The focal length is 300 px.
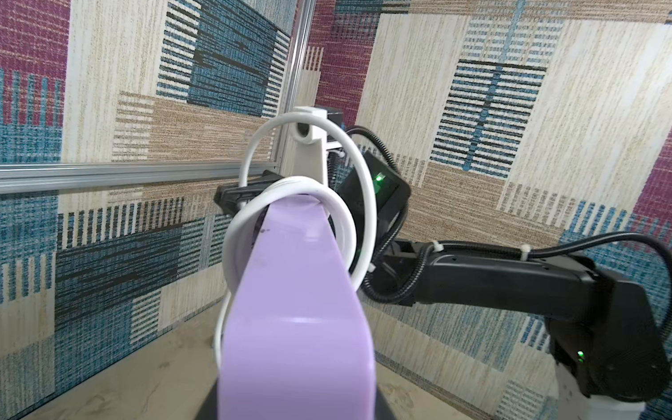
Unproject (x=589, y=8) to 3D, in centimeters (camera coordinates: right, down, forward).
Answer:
(46.1, -35.0, 60.4)

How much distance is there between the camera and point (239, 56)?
25.20 inches

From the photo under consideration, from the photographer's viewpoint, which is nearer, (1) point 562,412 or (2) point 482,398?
(1) point 562,412

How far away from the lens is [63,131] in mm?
367

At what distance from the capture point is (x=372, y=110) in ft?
2.544

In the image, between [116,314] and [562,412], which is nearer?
[562,412]

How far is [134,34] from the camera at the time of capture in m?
0.414

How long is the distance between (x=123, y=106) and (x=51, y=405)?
47.8 centimetres

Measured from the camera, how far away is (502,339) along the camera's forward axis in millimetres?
744

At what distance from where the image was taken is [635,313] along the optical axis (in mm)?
352

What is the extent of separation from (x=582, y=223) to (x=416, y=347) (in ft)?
1.456

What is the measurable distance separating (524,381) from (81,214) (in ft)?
3.086

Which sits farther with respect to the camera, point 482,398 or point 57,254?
point 482,398

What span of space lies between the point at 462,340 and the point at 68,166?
86.2 centimetres

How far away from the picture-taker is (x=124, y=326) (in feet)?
1.870

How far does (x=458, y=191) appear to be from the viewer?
0.730 meters

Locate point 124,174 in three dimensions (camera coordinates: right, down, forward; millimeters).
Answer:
(-357, -56, 457)
